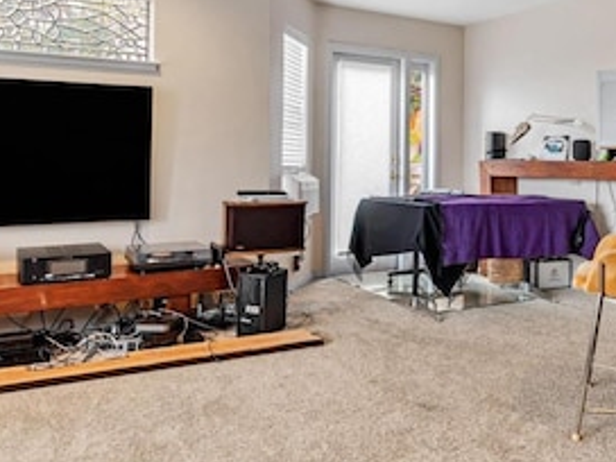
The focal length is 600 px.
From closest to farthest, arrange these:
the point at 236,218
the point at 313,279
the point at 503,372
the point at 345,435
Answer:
the point at 345,435, the point at 503,372, the point at 236,218, the point at 313,279

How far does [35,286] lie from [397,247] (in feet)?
7.06

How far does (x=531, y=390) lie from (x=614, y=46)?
3.15 m

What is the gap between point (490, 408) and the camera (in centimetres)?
252

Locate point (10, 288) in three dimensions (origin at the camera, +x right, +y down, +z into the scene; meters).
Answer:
(-1.46, 0.26, 3.23)

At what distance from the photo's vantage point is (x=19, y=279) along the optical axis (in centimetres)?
331

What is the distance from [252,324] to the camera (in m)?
3.55

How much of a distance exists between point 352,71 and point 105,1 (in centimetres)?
240

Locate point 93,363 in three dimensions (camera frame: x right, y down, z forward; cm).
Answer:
(-102, 62, 314)

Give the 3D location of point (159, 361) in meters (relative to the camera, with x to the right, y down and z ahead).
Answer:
(-0.71, 0.62, 3.15)

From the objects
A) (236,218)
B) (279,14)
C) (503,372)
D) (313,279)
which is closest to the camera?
(503,372)

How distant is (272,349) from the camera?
131 inches

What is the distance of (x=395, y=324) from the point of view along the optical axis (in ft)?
12.5

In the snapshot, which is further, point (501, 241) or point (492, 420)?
point (501, 241)

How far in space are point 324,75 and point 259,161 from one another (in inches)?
57.7

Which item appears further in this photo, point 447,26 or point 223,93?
point 447,26

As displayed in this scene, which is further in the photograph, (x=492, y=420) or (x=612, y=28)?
(x=612, y=28)

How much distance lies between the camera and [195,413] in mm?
2615

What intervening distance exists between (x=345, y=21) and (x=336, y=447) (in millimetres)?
4093

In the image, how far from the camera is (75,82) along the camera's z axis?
145 inches

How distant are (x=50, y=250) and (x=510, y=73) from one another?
13.7 ft

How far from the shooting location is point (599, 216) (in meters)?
4.59

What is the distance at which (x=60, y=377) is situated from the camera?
3.00m
